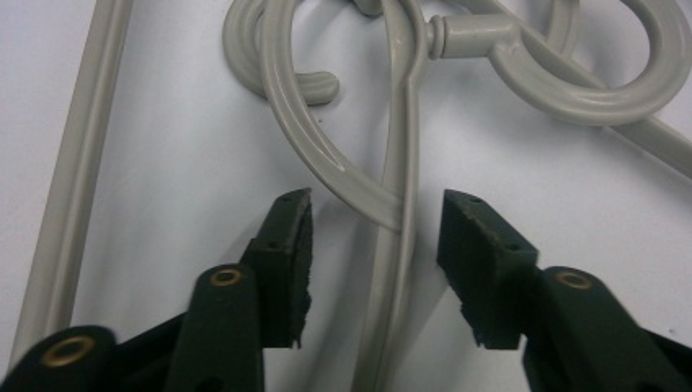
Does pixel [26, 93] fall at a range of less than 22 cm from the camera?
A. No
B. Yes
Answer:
B
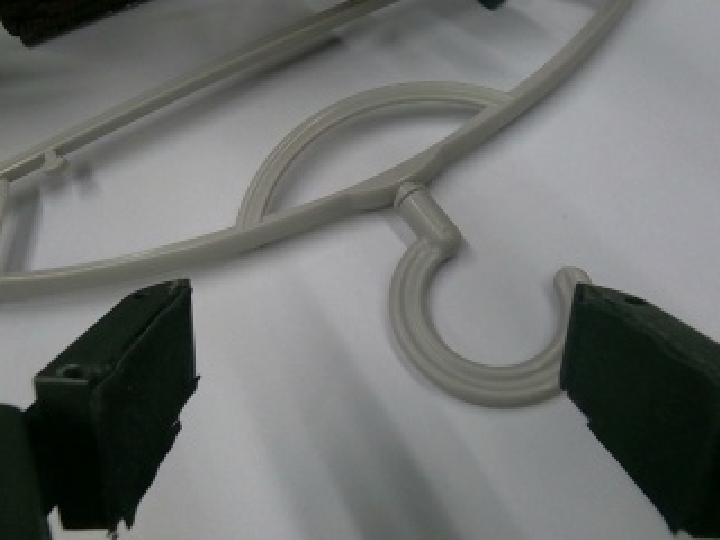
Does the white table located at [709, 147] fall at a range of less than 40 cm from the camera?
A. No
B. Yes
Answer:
B
